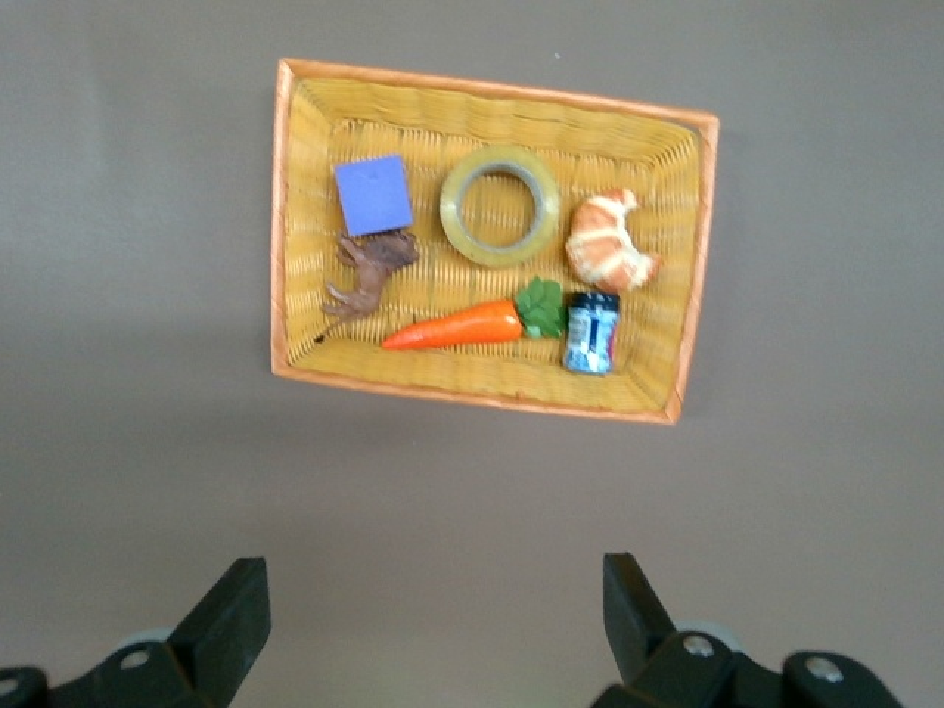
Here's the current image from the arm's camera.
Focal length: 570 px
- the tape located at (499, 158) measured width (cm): 11.2
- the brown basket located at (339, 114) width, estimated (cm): 39.6
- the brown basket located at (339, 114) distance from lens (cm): 53.6
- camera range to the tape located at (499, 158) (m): 0.526
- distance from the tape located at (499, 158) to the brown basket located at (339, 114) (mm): 157
